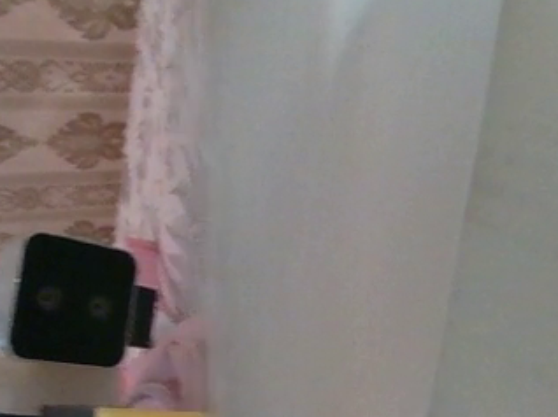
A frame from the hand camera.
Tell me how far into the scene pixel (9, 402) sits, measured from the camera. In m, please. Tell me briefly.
Depth: 0.216 m.
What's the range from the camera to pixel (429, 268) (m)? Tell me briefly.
About 0.182 m.
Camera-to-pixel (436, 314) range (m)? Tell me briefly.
Depth: 0.190 m.
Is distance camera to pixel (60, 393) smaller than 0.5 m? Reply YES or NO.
YES
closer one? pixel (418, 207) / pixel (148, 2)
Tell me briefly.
Pixel (418, 207), by the look of it.
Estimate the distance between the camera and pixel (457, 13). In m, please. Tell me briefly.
0.163 m.
